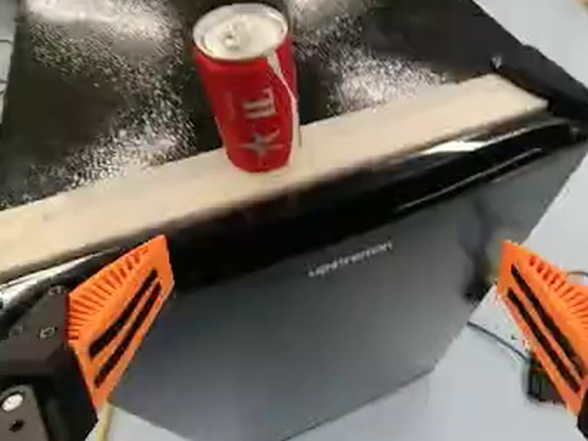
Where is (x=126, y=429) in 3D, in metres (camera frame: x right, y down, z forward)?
(-0.345, 0.431, 0.976)

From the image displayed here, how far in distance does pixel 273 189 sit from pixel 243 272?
0.061 m

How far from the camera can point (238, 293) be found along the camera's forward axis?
322mm

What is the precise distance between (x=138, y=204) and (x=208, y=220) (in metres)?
0.050

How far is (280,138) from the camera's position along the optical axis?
279 millimetres

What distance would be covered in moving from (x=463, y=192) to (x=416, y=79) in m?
0.110

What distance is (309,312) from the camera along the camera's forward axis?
40.0 cm

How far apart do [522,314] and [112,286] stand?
0.496 feet

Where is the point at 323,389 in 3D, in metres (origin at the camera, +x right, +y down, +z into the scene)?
(0.048, 0.252, 0.672)

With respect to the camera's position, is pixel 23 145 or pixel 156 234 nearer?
pixel 156 234

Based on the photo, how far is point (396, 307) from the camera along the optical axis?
0.483 m

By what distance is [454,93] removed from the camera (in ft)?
1.103

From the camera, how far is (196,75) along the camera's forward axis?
1.214 ft

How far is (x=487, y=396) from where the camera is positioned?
3.127 ft

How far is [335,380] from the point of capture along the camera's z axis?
656 mm

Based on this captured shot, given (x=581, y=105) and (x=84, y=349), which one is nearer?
(x=84, y=349)

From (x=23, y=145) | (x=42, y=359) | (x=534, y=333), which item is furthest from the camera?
(x=23, y=145)
